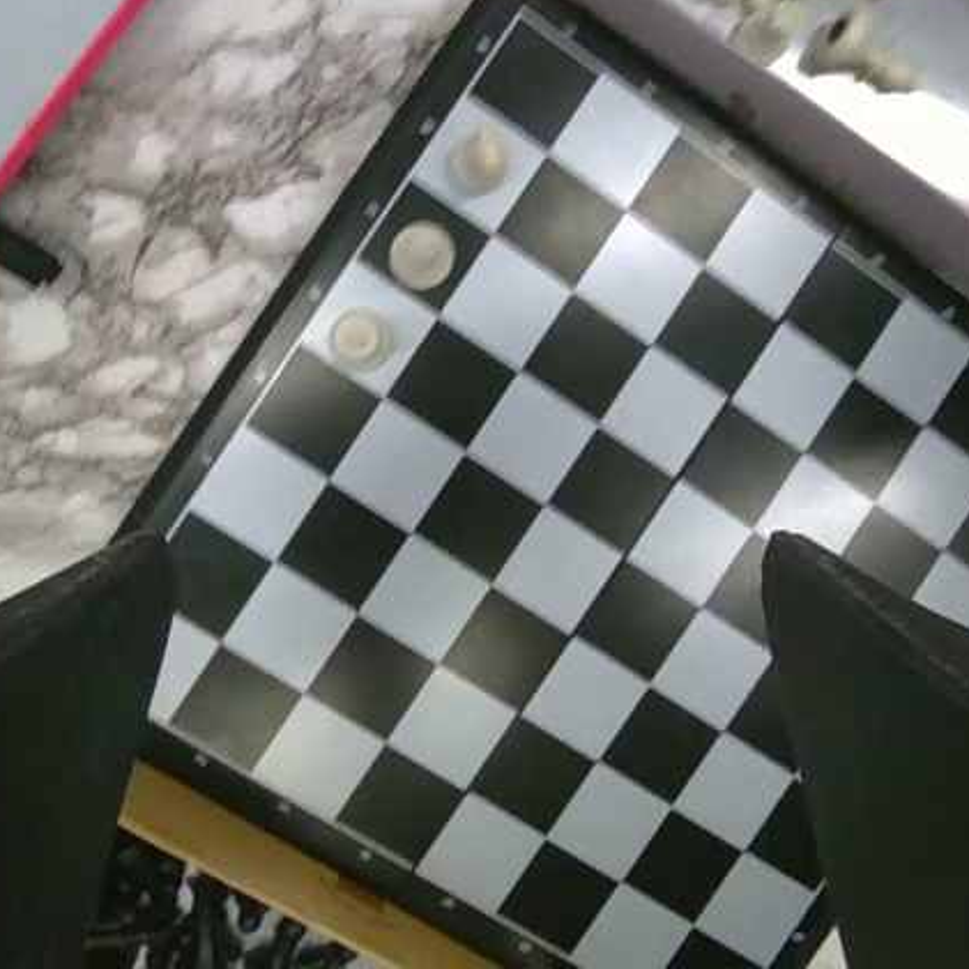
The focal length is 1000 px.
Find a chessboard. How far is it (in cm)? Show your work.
Pixel: (594, 369)
Endpoints: (367, 885), (827, 199)
Span in the image = √((827 − 367)² + (885 − 199)²) = 826 px
Physical span ≈ 27.7 cm
Distance from the camera = focal length × physical span ÷ span in the image = 1000 × 27.7 ÷ 826 = 33.5 cm
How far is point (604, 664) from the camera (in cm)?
33.7
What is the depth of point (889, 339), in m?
0.340
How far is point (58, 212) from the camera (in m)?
0.321
